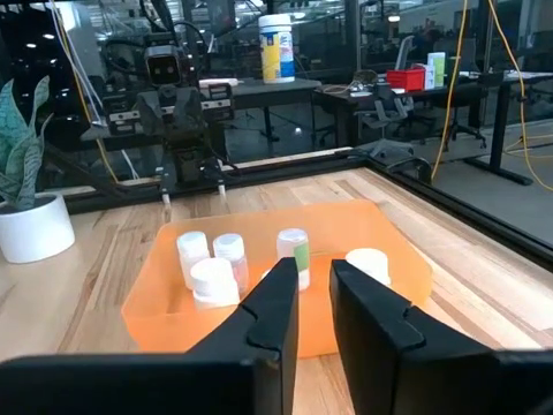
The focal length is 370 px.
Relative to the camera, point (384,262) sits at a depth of 31 cm.
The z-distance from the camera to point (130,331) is 28 cm.
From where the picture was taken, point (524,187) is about 281 cm away.
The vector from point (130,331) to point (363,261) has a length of 19 cm.
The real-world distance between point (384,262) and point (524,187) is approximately 310 cm.
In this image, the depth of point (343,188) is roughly 70 cm.
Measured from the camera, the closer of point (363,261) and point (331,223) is point (363,261).
